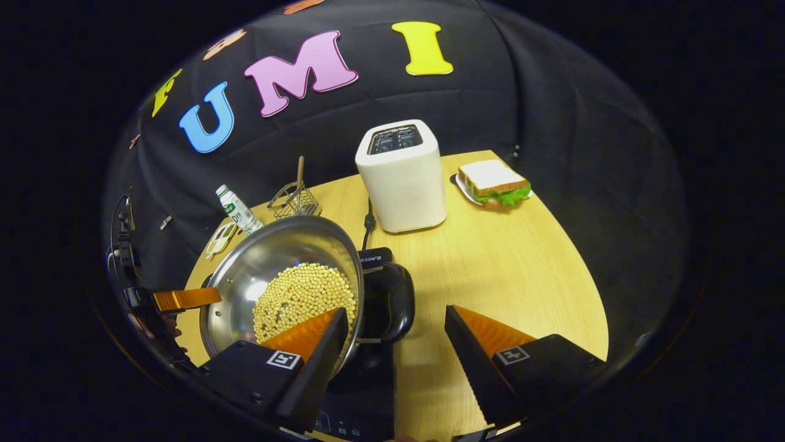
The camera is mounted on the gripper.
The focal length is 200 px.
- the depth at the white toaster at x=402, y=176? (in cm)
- Somewhere near 26.6 cm.
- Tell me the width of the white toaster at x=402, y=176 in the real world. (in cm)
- Somewhere near 11.7 cm.
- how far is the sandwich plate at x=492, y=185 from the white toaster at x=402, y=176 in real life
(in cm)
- Around 16.5 cm, point to point.
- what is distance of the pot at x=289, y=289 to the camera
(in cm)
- Maybe 24.9 cm.
